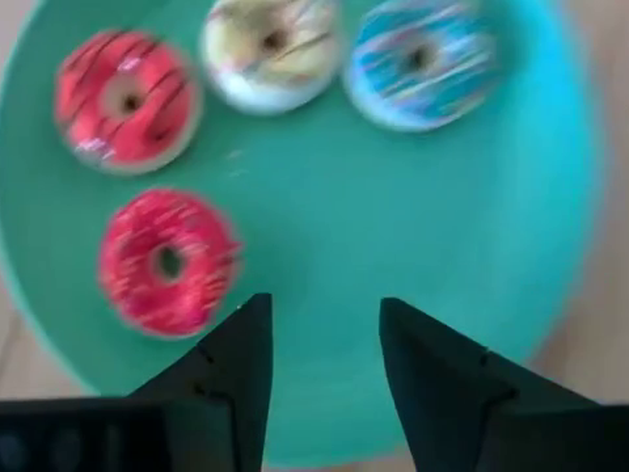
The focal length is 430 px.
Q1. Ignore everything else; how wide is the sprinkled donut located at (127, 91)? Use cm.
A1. 4.8 centimeters

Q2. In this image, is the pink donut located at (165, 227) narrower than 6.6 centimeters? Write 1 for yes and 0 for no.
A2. 1

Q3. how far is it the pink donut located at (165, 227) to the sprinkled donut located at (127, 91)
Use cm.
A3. 4.9 centimeters

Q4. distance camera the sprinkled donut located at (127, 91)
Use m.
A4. 0.143 meters

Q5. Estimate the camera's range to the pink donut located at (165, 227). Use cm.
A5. 13.7 centimeters

